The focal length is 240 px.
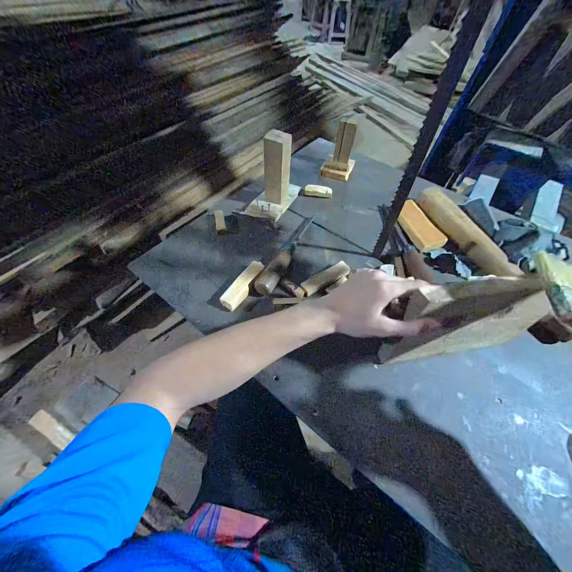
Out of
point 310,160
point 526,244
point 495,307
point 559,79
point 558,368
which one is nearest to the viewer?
point 559,79

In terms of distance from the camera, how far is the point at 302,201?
1.850 feet

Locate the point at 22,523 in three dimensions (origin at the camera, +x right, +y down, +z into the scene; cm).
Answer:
(-18.2, 16.4, 16.6)

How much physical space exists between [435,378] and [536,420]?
0.13 metres

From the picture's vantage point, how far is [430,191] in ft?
1.74

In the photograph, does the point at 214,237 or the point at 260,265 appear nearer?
the point at 260,265

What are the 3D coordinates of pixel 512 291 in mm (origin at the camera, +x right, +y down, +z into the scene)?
(257, 6, 274)

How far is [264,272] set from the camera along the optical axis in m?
0.42

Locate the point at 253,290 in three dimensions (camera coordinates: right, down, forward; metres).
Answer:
(-0.056, 0.008, 0.415)

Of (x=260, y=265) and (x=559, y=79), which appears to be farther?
(x=260, y=265)

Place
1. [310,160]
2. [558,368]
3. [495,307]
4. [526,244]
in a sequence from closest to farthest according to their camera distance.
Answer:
[495,307] → [558,368] → [526,244] → [310,160]

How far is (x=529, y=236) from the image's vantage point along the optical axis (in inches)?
17.11

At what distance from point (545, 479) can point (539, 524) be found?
5.1 cm

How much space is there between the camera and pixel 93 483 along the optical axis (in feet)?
0.67

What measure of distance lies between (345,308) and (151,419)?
10.20 inches

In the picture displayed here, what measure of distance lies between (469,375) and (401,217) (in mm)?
326

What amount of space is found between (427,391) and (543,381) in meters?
0.17

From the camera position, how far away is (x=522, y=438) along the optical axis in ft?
1.04

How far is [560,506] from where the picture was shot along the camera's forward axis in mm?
280

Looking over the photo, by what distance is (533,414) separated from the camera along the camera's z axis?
333mm

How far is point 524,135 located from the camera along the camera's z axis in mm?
252

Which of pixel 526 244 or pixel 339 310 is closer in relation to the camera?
pixel 339 310

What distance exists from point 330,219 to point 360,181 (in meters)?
0.17
